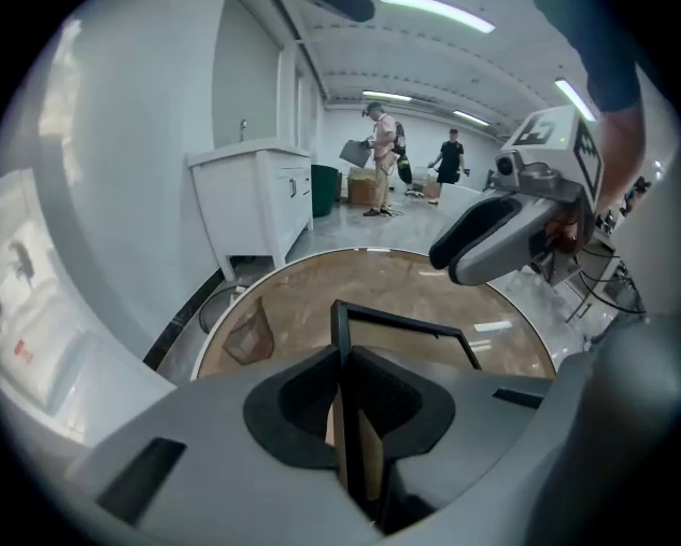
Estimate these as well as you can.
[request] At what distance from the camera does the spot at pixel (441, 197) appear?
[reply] roughly 9.5 feet
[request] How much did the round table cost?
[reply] The photo can't show what the table cost.
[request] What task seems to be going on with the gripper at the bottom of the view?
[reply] Holding a dark rectangular frame
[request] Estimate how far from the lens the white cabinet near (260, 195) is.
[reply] roughly 2.3 feet
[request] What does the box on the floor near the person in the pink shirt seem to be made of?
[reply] Cardboard
